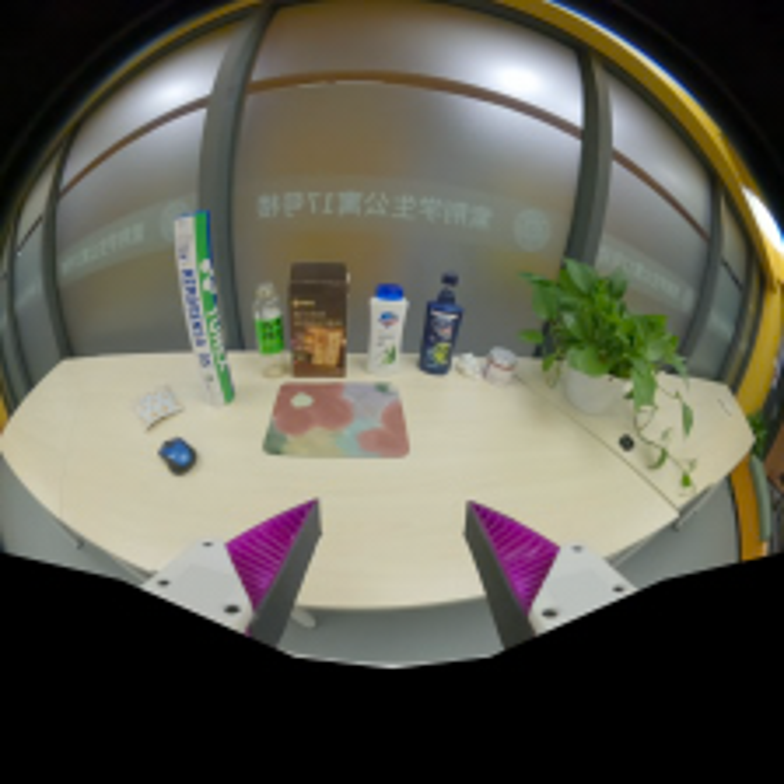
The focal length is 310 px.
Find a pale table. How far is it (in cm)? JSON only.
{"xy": [386, 509], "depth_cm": 43.1}
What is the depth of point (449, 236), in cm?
70.5
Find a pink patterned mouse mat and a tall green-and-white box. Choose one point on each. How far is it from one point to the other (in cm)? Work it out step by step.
Pink patterned mouse mat: pixel (337, 421), depth ≈ 56.7 cm
Tall green-and-white box: pixel (201, 302), depth ≈ 43.0 cm
Offset across the image ≈ 30.4 cm
Depth offset = 56.7 - 43.0 = 13.7 cm
Total distance = √(offset across the image² + depth offset²) = √(30.4² + 13.7²) = 33.3 cm
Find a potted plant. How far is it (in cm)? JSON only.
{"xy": [603, 334], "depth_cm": 54.6}
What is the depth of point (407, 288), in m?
0.791
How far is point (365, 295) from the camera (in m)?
0.794
